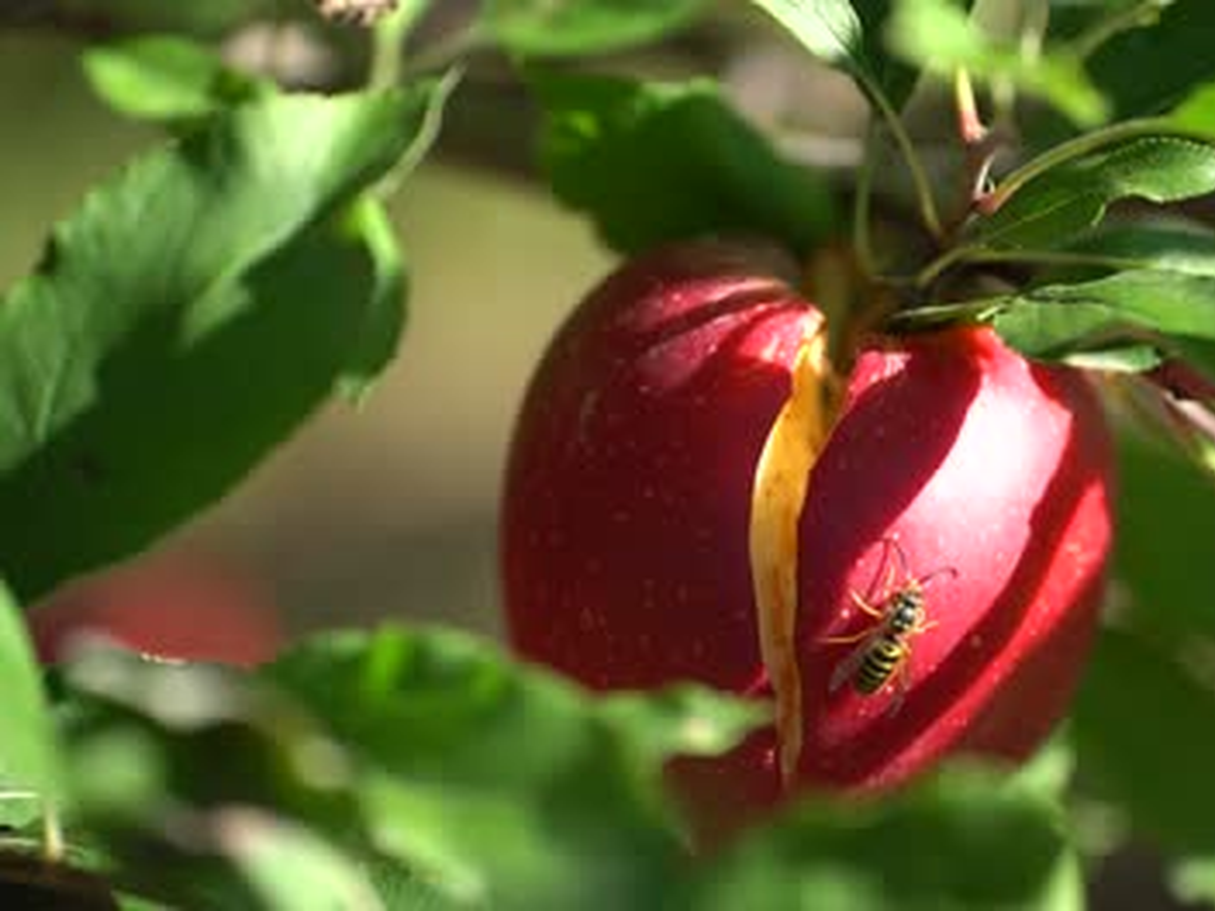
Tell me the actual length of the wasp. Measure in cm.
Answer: 1.8 centimetres
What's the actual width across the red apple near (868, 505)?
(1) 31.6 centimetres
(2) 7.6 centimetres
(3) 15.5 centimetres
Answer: 2
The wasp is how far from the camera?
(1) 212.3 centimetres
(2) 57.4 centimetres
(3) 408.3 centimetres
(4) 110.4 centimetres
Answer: 2
